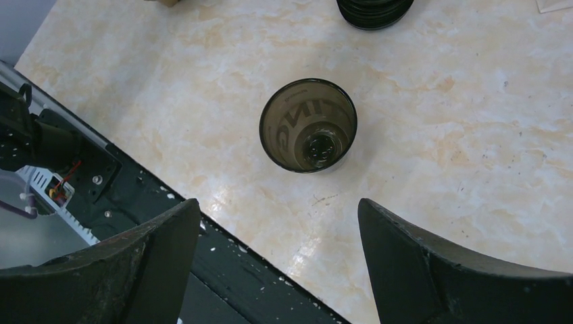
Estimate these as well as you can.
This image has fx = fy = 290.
(1) Is pixel <513, 189> further away from the camera than pixel <213, 249>?
Options: No | Yes
Solution: No
(2) What's the camera's distance to pixel <22, 222>?
Options: 93.9 centimeters | 134.9 centimeters | 45.6 centimeters | 65.4 centimeters
Solution: 45.6 centimeters
(3) From where this photo was taken, how far away is pixel <524, 117>?
Options: 49.1 centimeters | 29.8 centimeters | 18.0 centimeters
Solution: 29.8 centimeters
